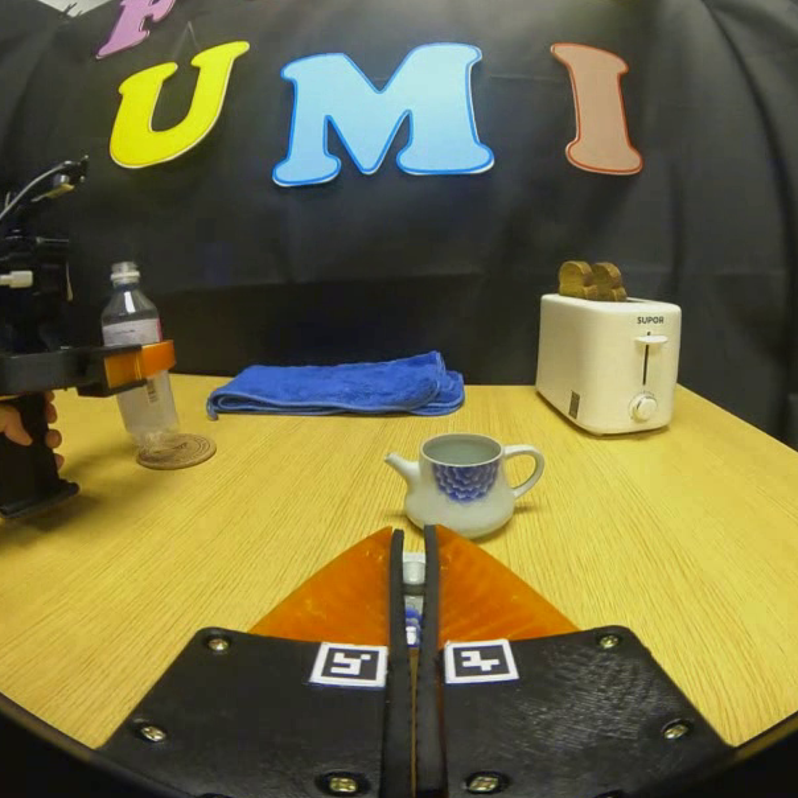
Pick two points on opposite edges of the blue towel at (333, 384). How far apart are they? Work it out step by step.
Physical size ≈ 34.9 cm
Opposite edges: (220, 386), (462, 382)
Size in pixels = √((462 - 220)² + (386 - 382)²) = 242 px
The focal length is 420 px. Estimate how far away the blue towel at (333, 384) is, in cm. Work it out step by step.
Distance = focal length · physical size / size in pixels = 420 · 34.9 / 242 = 60.6 cm
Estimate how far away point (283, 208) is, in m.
0.629
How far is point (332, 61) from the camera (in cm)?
56.7
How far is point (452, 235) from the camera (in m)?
0.625
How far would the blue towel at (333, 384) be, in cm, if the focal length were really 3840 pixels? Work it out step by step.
Distance = focal length · physical size / size in pixels = 3840 · 34.9 / 242 = 553.8 cm
